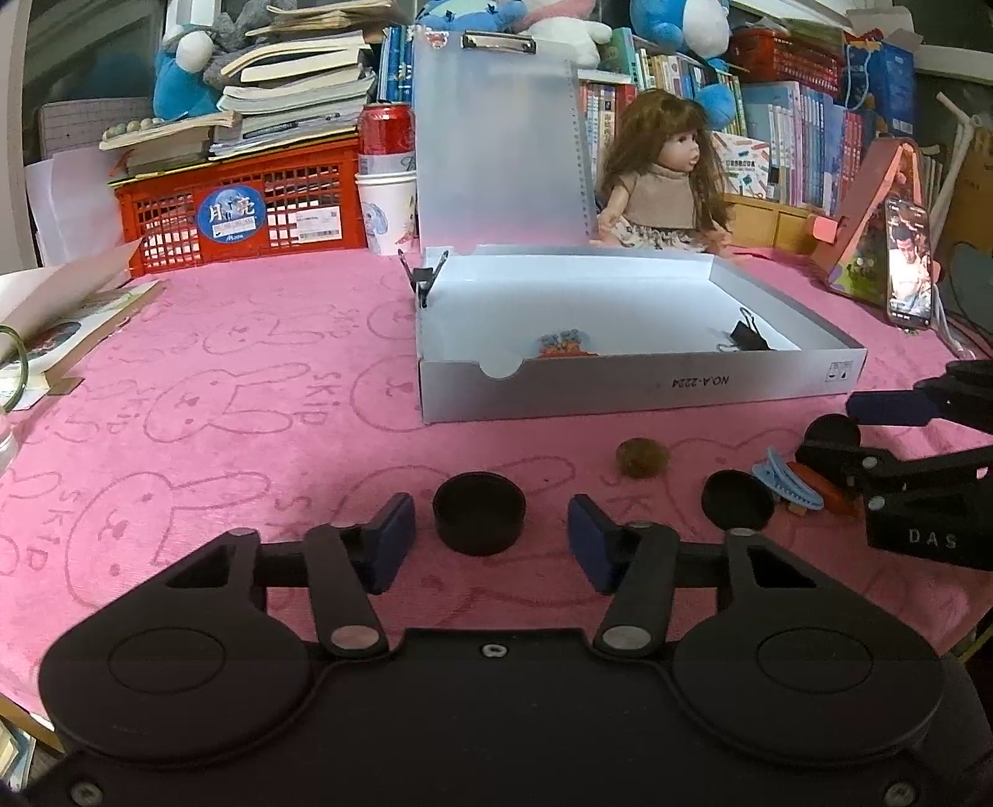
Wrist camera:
If the robot picked up the red crate at (x=242, y=205), it would carry it to the translucent clipboard at (x=497, y=143) by moving it to the right in the frame.
Which way the red crate at (x=242, y=205) moves to reach the shallow white box at (x=640, y=388), left or right in the image: right.
Since the black binder clip at (x=748, y=336) won't move, the black round cap at (x=480, y=513) must go to the right in the image to meet it.
direction to move the blue hair clip at (x=789, y=478) to reach the shallow white box at (x=640, y=388), left or right: left
If the robot picked up the black binder clip at (x=748, y=336), it would carry it to the small colourful clip at (x=562, y=342) by moving it to the left in the frame.
Seen from the camera, the offset of the doll at (x=664, y=180) from the translucent clipboard at (x=497, y=143) is 21.4 centimeters right, 3.7 centimeters down and 0.5 centimeters forward.
To place the shallow white box at (x=640, y=388) at the stand at (x=866, y=214), the robot would have to move it horizontally to the right in the image.
If the cup at (x=386, y=180) were picked up and set down at the blue hair clip at (x=789, y=478), it would have traveled across the image to the right.
